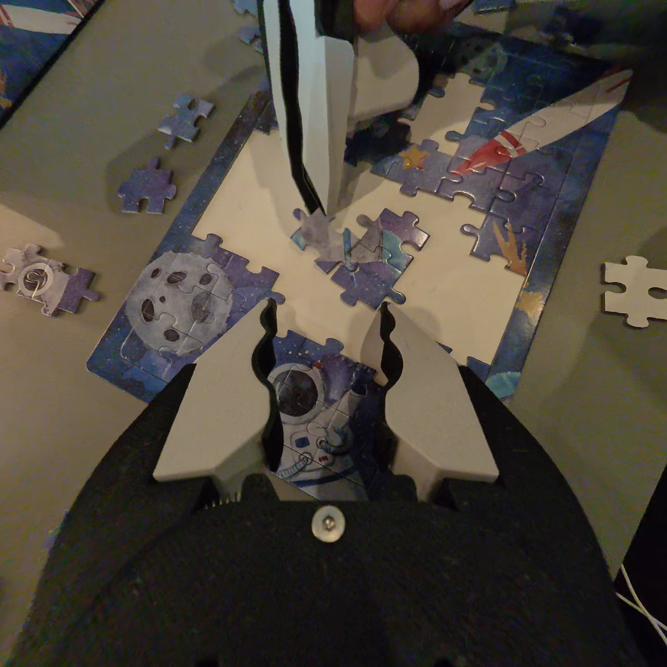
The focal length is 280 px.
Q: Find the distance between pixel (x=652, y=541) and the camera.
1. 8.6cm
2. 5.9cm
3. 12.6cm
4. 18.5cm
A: 3
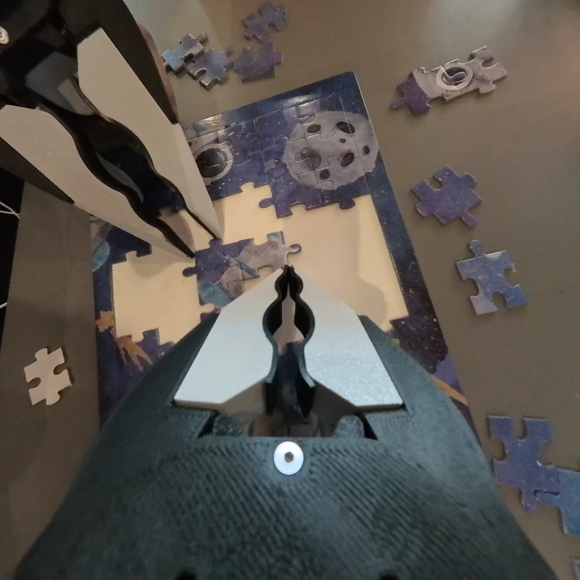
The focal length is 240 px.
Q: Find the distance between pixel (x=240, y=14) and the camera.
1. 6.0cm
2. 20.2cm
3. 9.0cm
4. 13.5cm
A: 2
